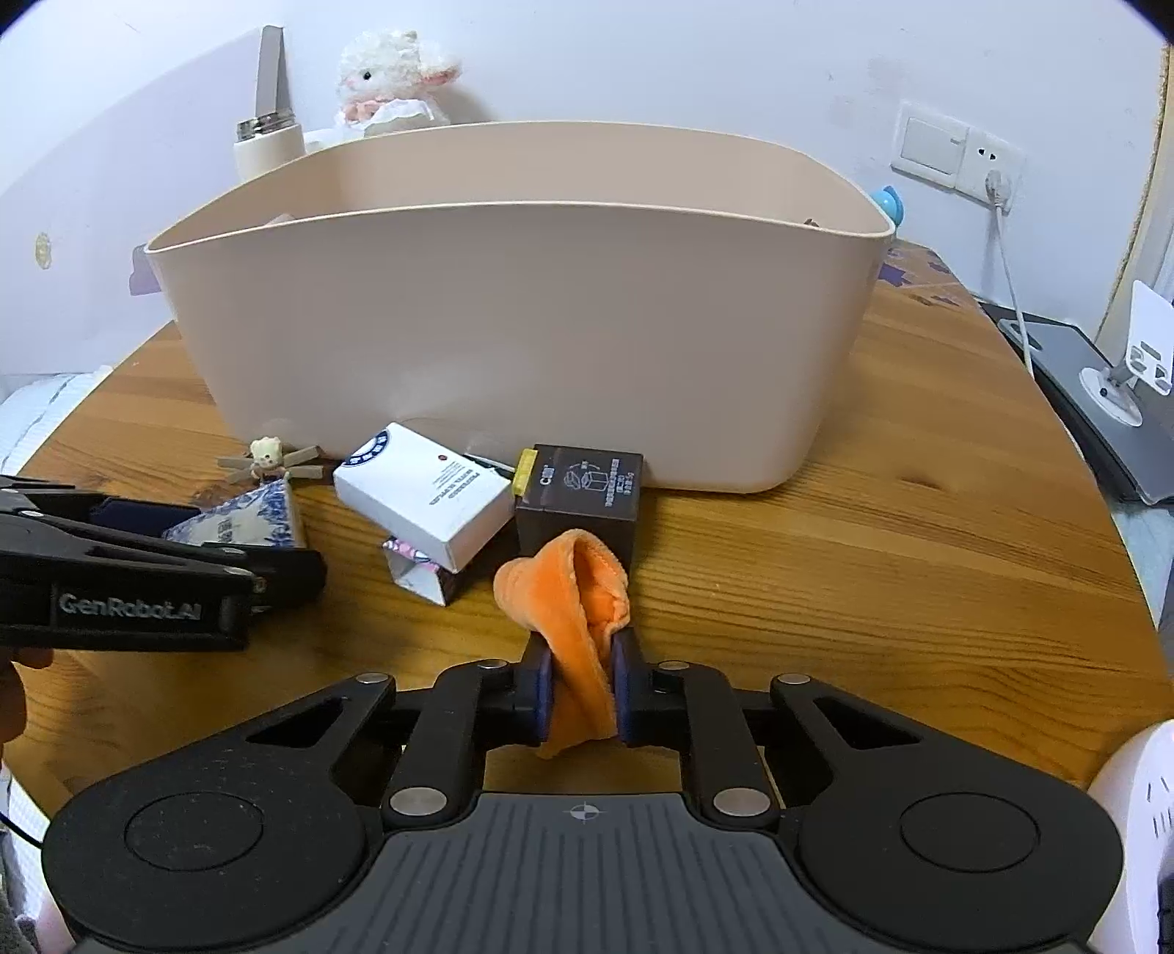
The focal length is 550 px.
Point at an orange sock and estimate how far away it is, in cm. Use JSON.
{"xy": [569, 591], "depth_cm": 13.1}
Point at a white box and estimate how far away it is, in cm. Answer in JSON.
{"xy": [417, 488], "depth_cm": 16.7}
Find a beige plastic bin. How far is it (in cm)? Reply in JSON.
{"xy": [495, 289], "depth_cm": 14.5}
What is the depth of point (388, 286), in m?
0.15
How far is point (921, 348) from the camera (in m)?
0.32
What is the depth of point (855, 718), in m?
0.08
